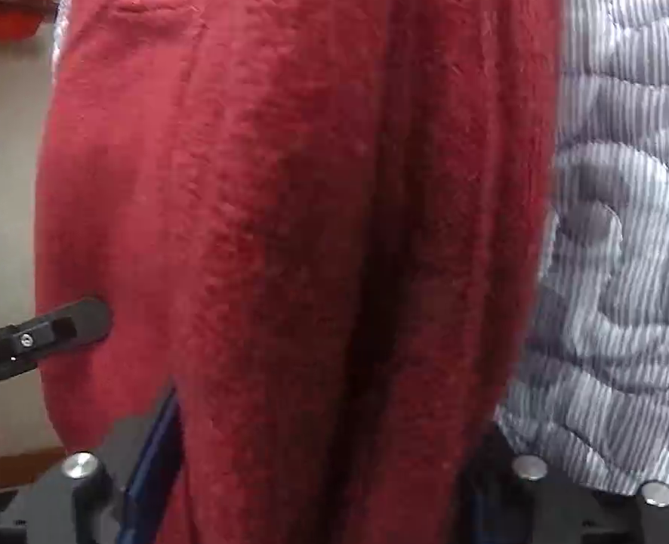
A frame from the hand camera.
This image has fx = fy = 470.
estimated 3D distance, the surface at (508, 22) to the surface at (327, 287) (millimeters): 60
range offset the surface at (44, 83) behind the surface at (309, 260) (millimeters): 1576
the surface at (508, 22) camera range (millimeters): 73
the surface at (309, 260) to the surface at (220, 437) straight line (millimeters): 34
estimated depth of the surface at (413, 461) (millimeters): 78
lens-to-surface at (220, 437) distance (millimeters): 73
